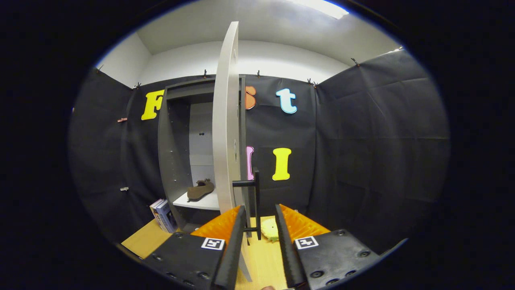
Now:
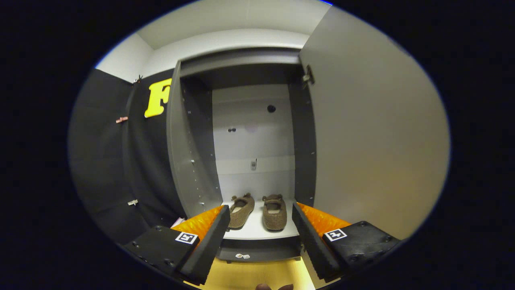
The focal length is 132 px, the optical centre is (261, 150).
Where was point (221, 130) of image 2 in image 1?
[195, 134]
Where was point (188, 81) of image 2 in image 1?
[173, 101]
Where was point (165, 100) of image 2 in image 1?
[158, 108]
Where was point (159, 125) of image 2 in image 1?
[152, 126]
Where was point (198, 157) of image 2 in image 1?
[177, 154]
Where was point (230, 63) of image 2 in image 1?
[194, 93]
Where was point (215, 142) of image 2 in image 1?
[189, 142]
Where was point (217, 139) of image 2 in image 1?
[191, 140]
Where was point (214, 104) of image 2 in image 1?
[191, 115]
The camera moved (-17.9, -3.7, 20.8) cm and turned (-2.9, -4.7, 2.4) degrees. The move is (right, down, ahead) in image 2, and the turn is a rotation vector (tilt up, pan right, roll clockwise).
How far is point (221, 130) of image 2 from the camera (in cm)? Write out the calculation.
In image 1: (195, 134)
Lens distortion: too large to triangulate
Depth ≈ 54.8 cm
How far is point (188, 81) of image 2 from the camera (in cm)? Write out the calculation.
In image 1: (173, 101)
Lens distortion: too large to triangulate
Depth ≈ 30.3 cm
